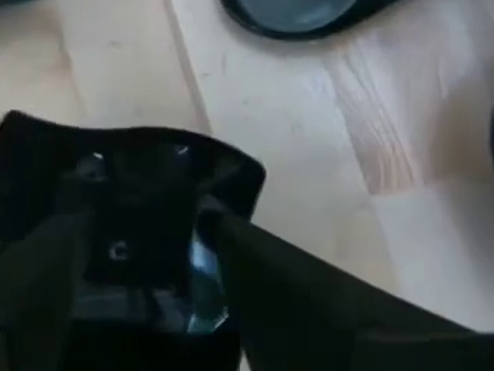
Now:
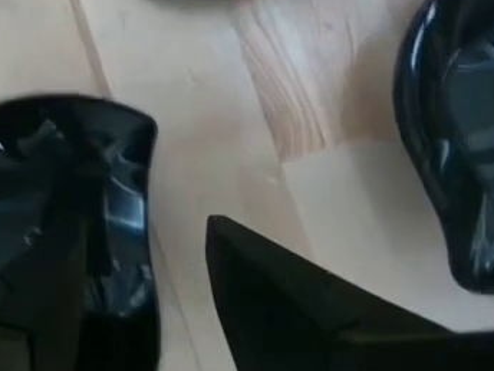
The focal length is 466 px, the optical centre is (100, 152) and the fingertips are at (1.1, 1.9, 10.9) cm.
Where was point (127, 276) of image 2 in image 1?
[211, 300]
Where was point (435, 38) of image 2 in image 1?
out of view
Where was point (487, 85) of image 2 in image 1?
out of view
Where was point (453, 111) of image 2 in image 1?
out of view
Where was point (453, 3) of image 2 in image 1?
out of view
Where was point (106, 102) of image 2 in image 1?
[212, 141]
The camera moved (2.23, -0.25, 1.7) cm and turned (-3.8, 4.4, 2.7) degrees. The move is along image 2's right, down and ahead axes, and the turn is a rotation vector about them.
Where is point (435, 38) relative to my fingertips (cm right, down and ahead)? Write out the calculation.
In image 1: out of view, so can't triangulate
Estimated depth ≈ 10.8 cm
Right of the camera = (x - centre x) * depth / focal length = (435 - 100) * 10.8 / 466 = 7.8 cm
Down from the camera = (y - centre y) * depth / focal length = (38 - 152) * 10.8 / 466 = -2.6 cm
From the fingertips = (right, down, depth) - fingertips = (7.8, -2.6, 10.8) - (1.1, 1.9, 10.9) = (6.7, -4.5, -0.1) cm
Between the fingers? no
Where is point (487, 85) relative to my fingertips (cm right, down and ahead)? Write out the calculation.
In image 1: out of view, so can't triangulate
Estimated depth ≈ 10.3 cm
Right of the camera = (x - centre x) * depth / focal length = (487 - 100) * 10.3 / 466 = 8.6 cm
Down from the camera = (y - centre y) * depth / focal length = (85 - 152) * 10.3 / 466 = -1.5 cm
From the fingertips = (right, down, depth) - fingertips = (8.6, -1.5, 10.3) - (1.1, 1.9, 10.9) = (7.5, -3.4, -0.6) cm
Between the fingers? no
